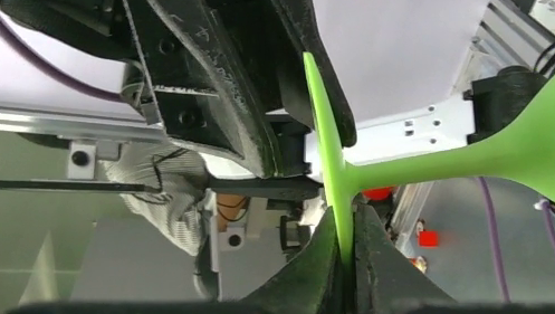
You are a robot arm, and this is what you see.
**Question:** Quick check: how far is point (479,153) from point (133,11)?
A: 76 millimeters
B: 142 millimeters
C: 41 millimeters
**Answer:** B

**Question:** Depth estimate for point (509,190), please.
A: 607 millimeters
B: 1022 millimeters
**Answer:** A

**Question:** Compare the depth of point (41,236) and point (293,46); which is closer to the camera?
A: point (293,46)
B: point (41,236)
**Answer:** A

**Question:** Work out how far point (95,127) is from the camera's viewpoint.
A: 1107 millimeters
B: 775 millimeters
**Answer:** B

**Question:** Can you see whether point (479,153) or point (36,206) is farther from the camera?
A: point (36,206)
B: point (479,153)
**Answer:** A

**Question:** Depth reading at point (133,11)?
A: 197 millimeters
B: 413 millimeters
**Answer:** A

